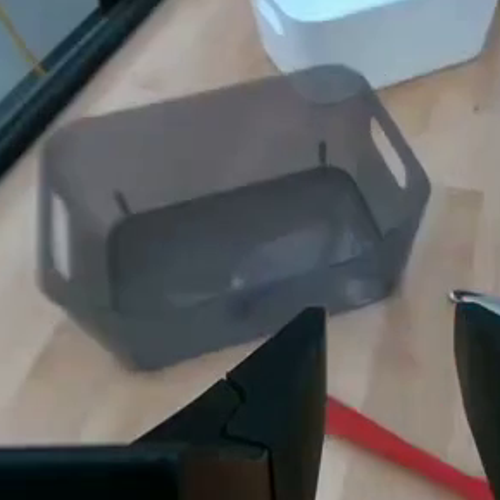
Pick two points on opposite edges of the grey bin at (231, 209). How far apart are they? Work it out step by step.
True span ≈ 19.5 cm
Edges: (40, 261), (424, 175)
Span in pixels = √((424 - 40)² + (261 - 175)²) = 394 px
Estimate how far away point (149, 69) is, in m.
0.497
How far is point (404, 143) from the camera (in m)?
0.309
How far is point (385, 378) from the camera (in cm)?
30.4
